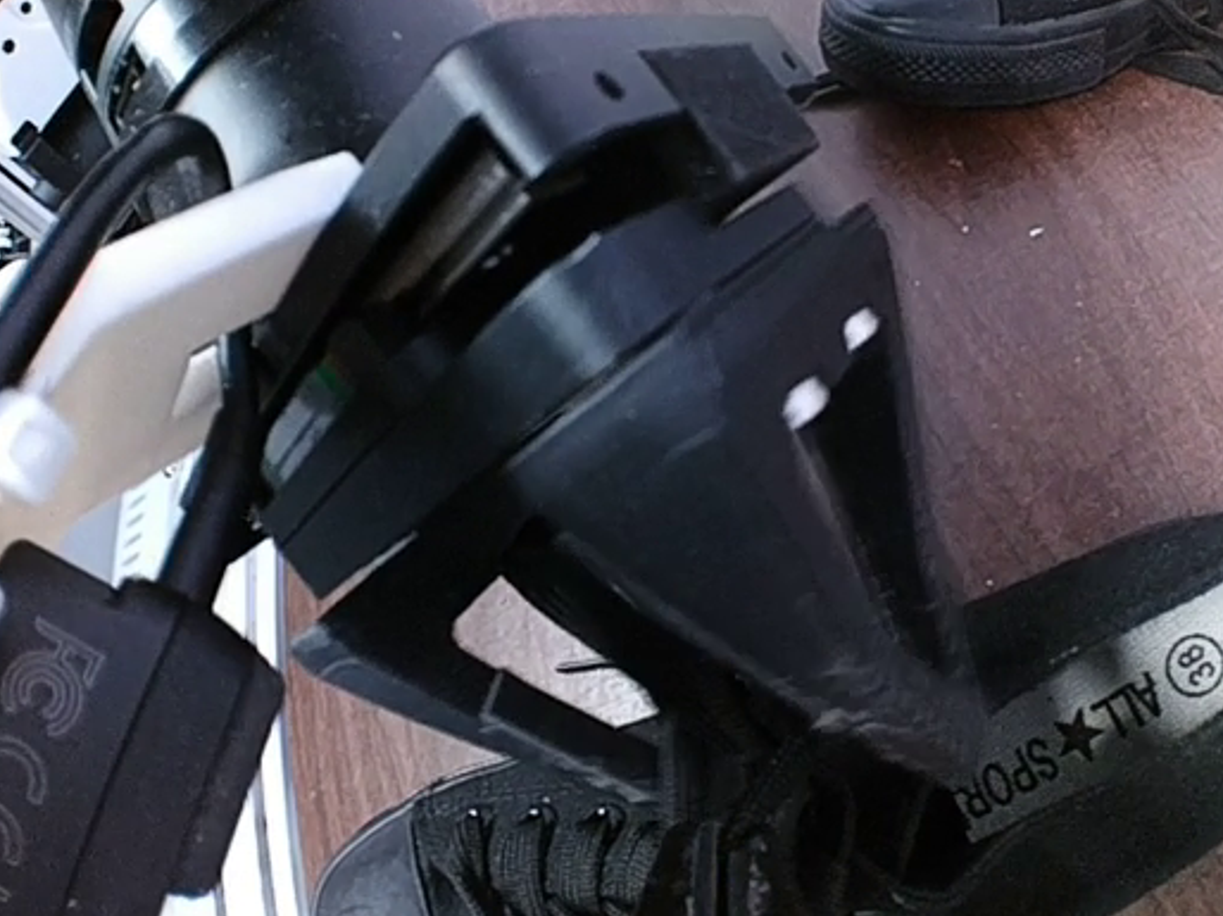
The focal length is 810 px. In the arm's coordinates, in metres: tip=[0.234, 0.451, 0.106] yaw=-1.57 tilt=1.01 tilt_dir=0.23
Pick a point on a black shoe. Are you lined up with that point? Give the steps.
Black shoe: at (1021, 8)
Where the gripper would land if lowered vertically: (860, 858)
Offset right in the picture ~ 0.087 m
Offset up in the picture ~ 0.213 m
Picture right, in the arm's axes = (cos(yaw), sin(yaw)) = (cos(-1.57), sin(-1.57)) = (0.001, -1.000)
Picture up, in the arm's axes = (-sin(yaw), cos(yaw)) = (1.000, 0.001)
Move = offset right * picture right + offset up * picture up = 0.087 * (0.001, -1.000) + 0.213 * (1.000, 0.001) = (0.213, -0.087) m
Goal = tip + move = (0.234, 0.451) + (0.213, -0.087) = (0.447, 0.364) m
Length of the move = sqrt(0.213**2 + (-0.087)**2) = 0.230 m
Lined up (within 0.02 m)? 0.230 >= 0.02, so no
